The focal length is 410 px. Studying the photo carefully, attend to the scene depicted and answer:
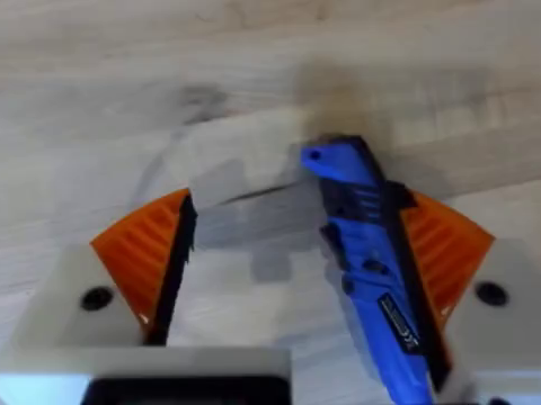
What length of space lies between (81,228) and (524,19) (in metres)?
0.370

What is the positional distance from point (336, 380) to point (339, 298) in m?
0.064

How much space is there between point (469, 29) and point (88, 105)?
0.290 meters

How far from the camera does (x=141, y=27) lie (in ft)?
0.978

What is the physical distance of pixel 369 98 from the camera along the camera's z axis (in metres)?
0.307

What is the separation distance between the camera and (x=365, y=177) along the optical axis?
26.4cm

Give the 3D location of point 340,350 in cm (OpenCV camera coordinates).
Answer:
(5.4, 11.3, 31.5)

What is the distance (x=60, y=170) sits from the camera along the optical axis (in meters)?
0.297

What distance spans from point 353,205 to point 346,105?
0.085m

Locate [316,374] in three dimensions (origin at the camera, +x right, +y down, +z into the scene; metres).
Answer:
(0.035, 0.131, 0.315)

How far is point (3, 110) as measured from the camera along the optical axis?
29.4 cm

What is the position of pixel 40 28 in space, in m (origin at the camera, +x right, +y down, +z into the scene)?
(-0.163, -0.123, 0.295)

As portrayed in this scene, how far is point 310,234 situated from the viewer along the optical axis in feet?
1.013

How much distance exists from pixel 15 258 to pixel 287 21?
0.854ft

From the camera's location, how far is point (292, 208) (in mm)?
307

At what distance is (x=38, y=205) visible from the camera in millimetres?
298

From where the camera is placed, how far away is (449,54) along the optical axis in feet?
1.015

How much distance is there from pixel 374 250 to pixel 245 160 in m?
0.113
